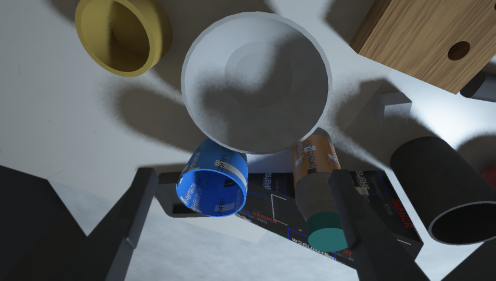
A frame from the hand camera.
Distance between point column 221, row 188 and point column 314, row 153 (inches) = 4.4
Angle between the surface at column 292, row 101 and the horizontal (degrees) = 42
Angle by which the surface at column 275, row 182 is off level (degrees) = 90
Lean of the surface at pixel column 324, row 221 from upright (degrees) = 0
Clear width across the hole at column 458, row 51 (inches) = 0.5
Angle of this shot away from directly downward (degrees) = 36
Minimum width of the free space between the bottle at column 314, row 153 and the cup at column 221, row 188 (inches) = 1.7
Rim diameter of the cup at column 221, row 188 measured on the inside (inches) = 2.5
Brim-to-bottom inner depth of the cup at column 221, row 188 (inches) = 2.8
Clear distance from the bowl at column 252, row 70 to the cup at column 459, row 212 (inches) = 4.4
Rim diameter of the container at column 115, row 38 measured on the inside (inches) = 2.0
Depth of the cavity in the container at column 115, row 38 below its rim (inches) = 1.4
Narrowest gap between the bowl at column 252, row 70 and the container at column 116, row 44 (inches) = 0.9
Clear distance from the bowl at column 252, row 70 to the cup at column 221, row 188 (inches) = 0.2
